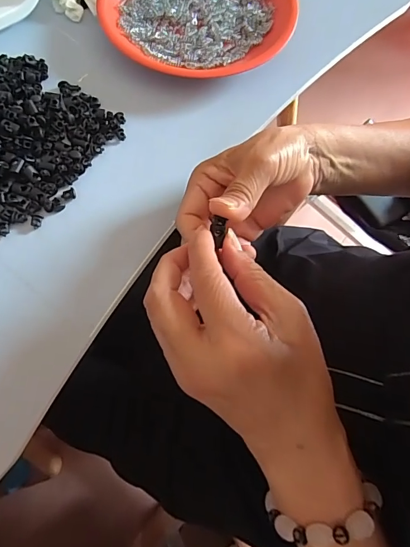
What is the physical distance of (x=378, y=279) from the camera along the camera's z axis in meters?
0.389

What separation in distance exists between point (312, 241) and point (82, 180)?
0.297 m

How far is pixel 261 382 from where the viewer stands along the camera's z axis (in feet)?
0.693

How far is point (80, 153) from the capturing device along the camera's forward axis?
0.313 meters

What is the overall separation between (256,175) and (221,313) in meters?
0.102

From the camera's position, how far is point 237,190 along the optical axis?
25.9 cm

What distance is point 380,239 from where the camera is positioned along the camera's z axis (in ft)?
2.456

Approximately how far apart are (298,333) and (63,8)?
385mm

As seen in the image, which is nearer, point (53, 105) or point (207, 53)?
point (53, 105)

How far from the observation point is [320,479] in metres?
0.243

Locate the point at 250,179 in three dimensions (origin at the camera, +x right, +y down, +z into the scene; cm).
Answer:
(2.9, -6.4, 26.0)

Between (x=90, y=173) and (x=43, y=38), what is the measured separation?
170 mm

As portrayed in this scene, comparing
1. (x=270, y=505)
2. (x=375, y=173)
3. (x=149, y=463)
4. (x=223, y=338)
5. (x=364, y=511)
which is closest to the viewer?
(x=223, y=338)

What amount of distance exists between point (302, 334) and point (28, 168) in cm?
23.7

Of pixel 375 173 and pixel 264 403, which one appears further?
pixel 375 173

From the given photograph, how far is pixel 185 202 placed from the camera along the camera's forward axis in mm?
284

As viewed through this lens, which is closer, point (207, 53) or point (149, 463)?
point (207, 53)

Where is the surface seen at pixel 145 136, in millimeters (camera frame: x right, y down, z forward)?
(-55, -126, 342)

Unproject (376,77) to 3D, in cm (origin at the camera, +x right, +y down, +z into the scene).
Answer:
(53.3, -62.4, 124.0)

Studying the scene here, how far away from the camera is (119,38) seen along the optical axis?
0.343m

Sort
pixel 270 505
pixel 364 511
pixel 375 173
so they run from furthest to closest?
1. pixel 375 173
2. pixel 270 505
3. pixel 364 511

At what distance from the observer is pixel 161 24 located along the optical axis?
1.195 ft

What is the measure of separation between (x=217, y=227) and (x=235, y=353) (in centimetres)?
8.5
